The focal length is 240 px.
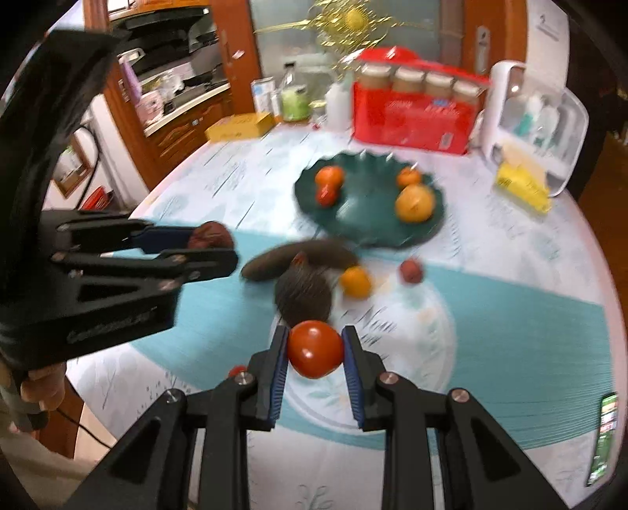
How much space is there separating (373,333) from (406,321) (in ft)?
0.133

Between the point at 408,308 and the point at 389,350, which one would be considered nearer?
the point at 389,350

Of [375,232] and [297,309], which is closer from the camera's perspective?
[297,309]

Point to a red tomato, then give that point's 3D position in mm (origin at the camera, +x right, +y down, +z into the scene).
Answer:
(315, 349), at (0, 36, 104)

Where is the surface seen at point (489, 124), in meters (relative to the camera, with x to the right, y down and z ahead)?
(0.406, -0.340, 0.369)

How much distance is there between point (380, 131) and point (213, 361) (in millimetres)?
531

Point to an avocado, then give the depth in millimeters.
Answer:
(304, 296), 217 millimeters

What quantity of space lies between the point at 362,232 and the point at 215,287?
20.9 cm

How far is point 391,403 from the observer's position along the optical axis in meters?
0.069

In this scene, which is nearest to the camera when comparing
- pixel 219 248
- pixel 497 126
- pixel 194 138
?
pixel 219 248

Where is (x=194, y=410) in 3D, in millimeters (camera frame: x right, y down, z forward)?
(-40, 47, 62)

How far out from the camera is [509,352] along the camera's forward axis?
0.672 feet

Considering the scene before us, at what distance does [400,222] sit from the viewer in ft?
1.082

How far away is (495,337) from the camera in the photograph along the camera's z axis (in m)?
0.219

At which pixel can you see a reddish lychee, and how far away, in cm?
(411, 271), 25.7 cm

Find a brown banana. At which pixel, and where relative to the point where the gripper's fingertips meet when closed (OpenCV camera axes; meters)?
[277, 259], offset (-0.045, -0.049, 0.150)

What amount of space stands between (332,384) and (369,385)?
0.517 feet

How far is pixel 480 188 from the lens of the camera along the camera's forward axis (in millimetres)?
384

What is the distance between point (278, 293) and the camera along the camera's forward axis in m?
0.228

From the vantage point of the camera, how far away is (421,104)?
37.0cm

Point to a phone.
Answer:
(605, 436)

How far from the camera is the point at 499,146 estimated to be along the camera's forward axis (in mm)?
362
